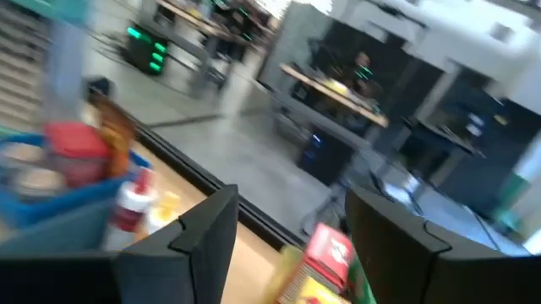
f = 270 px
Find the depth of the spot at x=518, y=65. No need to be exact. Use a full sentence. The camera is separated from the spot at x=518, y=65 by 335 centimeters.
The spot at x=176, y=65 or the spot at x=495, y=258: which one is nearer the camera? Use a full sentence. Between the spot at x=176, y=65 and the spot at x=495, y=258, the one more in the foreground is the spot at x=495, y=258.
Say whether the spot at x=445, y=69 is located less than 200 centimeters from the camera that shot this. nope
Range to the spot at x=507, y=181? No need to be exact. Use a full sentence. From the viewpoint of this photo, the spot at x=507, y=181 is 377 centimeters away.
